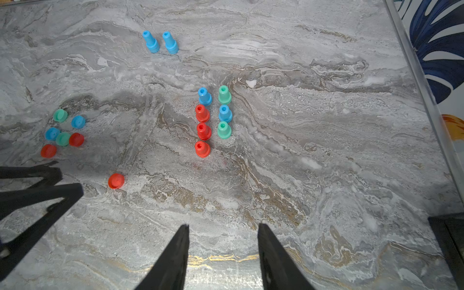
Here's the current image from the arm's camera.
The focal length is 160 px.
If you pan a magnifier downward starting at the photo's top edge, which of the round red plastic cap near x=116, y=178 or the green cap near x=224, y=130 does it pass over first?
The green cap
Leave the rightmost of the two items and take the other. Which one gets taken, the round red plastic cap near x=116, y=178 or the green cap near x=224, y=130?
The round red plastic cap
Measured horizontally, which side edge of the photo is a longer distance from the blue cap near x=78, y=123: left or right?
Right
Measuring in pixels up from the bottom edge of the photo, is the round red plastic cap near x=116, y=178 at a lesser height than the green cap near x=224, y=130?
Yes
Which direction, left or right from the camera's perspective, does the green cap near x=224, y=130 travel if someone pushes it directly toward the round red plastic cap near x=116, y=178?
Left
